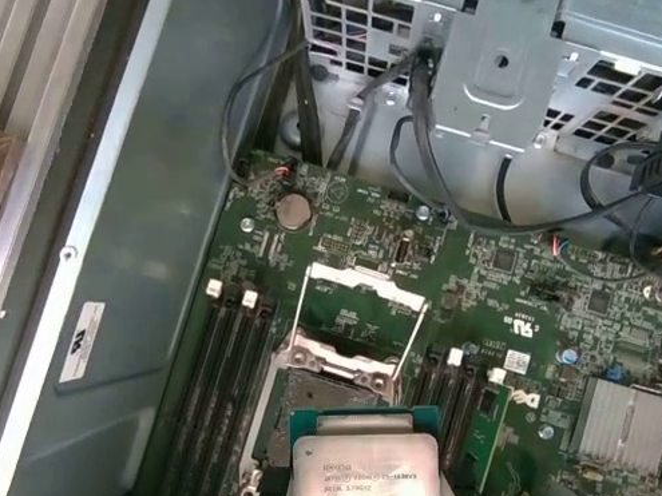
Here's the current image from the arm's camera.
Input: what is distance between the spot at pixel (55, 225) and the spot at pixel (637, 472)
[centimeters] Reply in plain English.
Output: Roughly 31 centimetres in a straight line.
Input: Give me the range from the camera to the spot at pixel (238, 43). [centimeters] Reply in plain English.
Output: Its depth is about 27 centimetres.
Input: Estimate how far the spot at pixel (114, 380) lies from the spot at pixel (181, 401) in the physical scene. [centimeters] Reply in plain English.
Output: Just about 7 centimetres.
